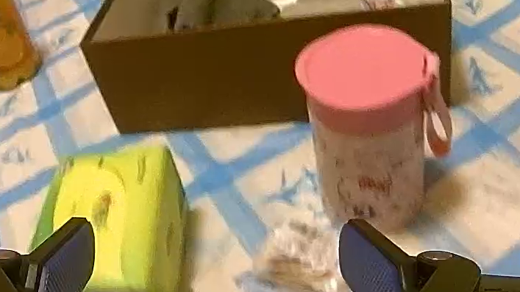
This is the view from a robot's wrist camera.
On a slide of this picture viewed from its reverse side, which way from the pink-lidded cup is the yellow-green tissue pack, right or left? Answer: right
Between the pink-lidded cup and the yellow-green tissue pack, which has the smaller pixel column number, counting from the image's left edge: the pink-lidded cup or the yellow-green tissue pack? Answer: the yellow-green tissue pack
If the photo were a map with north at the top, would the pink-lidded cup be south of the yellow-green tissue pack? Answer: no
